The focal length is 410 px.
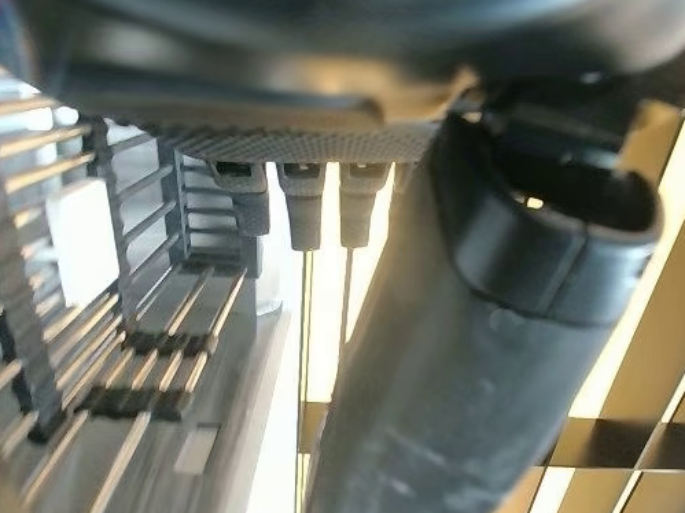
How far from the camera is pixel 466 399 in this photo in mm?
60

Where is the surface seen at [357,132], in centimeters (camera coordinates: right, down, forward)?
(0.2, -2.0, 6.9)

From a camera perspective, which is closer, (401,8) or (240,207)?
(401,8)

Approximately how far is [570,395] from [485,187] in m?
0.03

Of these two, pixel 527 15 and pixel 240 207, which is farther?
pixel 240 207

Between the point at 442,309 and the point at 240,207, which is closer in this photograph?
the point at 442,309

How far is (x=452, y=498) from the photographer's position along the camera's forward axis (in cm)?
6.9

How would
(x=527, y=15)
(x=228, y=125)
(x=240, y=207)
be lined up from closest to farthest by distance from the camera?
(x=527, y=15) < (x=228, y=125) < (x=240, y=207)

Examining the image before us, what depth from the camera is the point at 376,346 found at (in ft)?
0.22

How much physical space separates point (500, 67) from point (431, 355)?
38 mm

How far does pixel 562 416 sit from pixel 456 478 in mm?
20

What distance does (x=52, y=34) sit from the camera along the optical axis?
0.05 metres

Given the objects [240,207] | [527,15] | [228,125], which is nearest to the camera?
[527,15]

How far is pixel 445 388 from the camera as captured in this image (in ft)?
0.20

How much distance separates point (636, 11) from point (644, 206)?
0.95 inches

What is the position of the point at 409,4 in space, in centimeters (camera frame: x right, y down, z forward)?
(0.7, -2.6, 4.4)

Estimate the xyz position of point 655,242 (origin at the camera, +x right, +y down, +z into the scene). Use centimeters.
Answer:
(3.9, -0.2, 5.1)

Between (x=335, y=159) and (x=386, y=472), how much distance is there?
60 mm

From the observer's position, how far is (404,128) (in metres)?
0.07

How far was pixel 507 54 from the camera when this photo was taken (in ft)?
0.16

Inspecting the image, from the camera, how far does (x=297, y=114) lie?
6.0cm

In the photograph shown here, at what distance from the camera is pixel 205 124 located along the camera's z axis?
0.07m

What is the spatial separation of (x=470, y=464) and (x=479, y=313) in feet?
0.09
